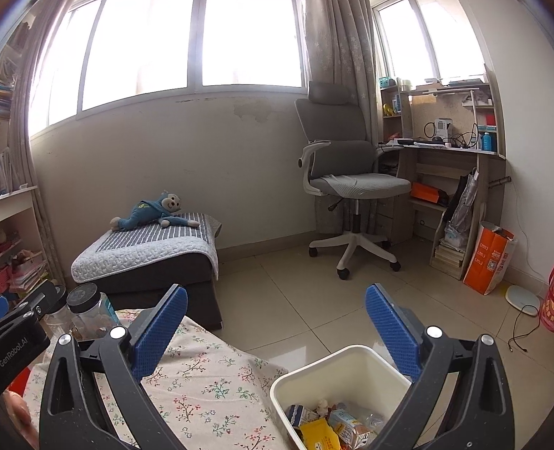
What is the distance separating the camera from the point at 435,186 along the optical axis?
124.1cm

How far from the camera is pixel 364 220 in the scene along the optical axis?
1.487 meters

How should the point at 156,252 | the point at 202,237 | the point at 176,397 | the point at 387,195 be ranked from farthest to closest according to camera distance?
1. the point at 387,195
2. the point at 202,237
3. the point at 156,252
4. the point at 176,397

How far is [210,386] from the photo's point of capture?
30.9 centimetres

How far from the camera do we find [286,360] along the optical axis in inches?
25.23

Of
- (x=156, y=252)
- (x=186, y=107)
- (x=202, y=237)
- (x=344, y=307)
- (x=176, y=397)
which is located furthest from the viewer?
(x=186, y=107)

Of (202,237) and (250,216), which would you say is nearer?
(202,237)

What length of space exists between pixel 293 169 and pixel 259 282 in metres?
0.744

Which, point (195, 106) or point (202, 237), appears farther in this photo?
point (195, 106)

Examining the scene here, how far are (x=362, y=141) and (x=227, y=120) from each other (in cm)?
83.7

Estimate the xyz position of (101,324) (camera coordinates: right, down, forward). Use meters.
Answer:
(-0.374, 0.212, 0.322)

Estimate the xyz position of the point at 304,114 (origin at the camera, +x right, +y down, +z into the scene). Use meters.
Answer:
(0.161, -0.656, 1.188)

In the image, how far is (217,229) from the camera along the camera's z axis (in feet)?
3.739

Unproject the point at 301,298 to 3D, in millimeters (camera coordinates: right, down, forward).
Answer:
(112, 338, 973)

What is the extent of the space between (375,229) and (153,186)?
4.884ft

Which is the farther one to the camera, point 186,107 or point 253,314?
point 186,107

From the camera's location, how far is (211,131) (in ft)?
3.772

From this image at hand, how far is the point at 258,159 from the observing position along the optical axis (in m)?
1.296

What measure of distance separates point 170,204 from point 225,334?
0.609 meters

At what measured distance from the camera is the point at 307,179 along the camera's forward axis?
126.3 centimetres

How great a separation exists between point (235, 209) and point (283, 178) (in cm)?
36.4

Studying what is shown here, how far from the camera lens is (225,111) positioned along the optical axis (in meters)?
1.143

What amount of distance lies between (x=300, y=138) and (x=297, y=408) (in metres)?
1.394
